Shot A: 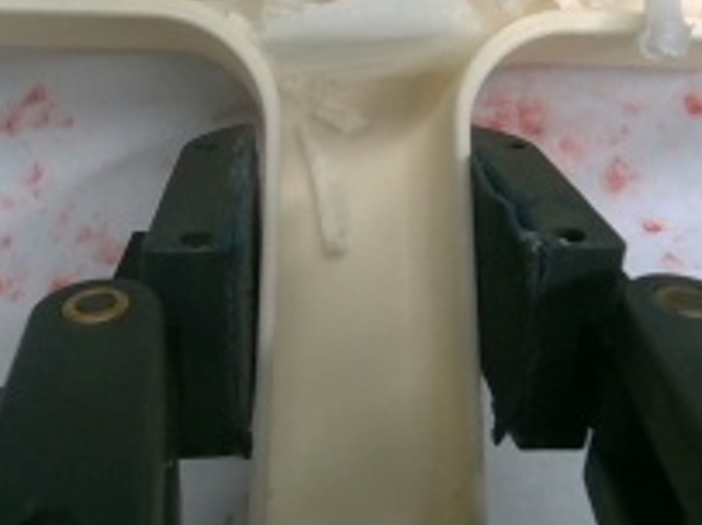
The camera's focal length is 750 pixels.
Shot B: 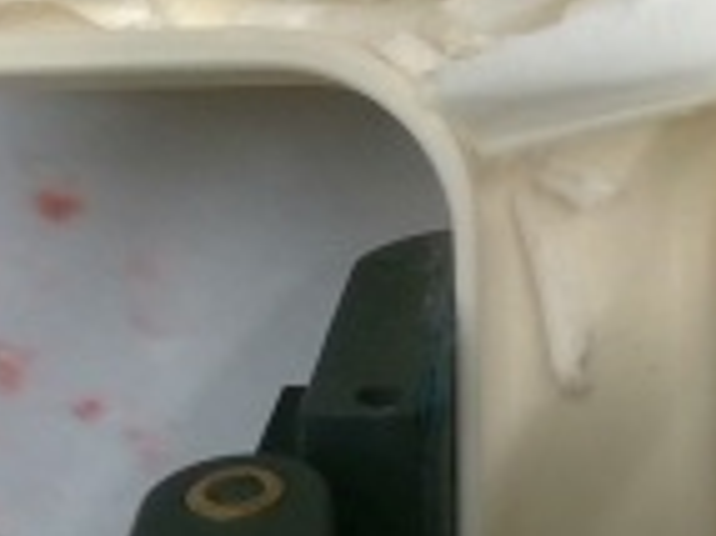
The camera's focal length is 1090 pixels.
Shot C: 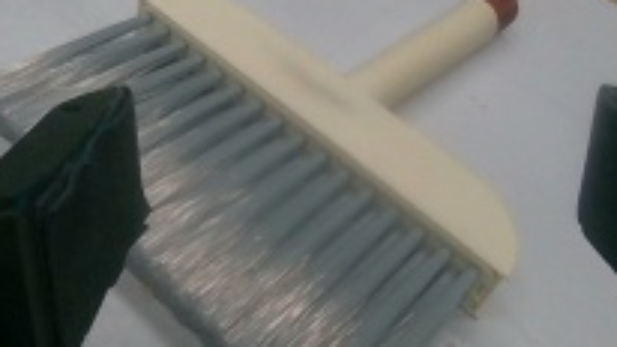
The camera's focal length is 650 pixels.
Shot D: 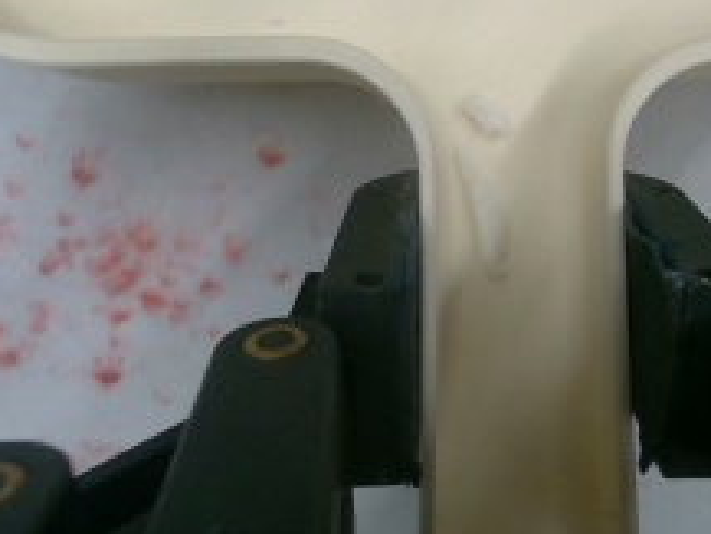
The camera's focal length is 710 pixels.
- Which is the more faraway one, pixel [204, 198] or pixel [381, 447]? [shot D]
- pixel [204, 198]
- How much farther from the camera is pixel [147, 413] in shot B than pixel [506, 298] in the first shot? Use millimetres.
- 38 mm
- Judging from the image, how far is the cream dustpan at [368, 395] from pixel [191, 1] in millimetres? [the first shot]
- about 52 mm
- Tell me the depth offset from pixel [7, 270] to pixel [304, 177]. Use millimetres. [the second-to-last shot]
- about 132 mm
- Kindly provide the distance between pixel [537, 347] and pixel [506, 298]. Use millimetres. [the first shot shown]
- about 7 mm
